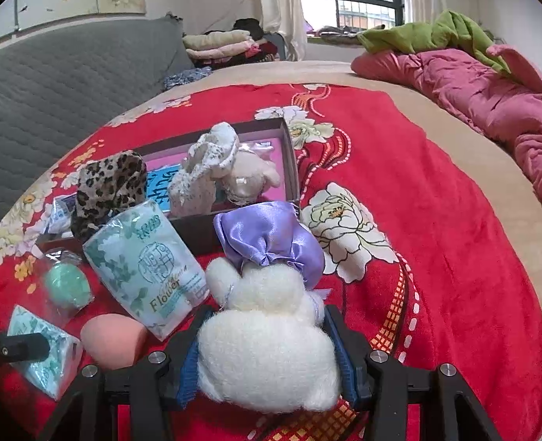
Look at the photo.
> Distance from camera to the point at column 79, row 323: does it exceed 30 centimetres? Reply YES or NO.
NO
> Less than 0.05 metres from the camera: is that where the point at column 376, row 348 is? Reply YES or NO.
NO
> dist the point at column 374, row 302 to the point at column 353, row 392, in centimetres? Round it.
About 7 centimetres
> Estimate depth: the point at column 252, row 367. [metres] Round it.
About 0.07 metres
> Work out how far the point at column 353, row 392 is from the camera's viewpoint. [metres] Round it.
About 0.06 metres
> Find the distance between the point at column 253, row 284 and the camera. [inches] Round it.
About 4 inches
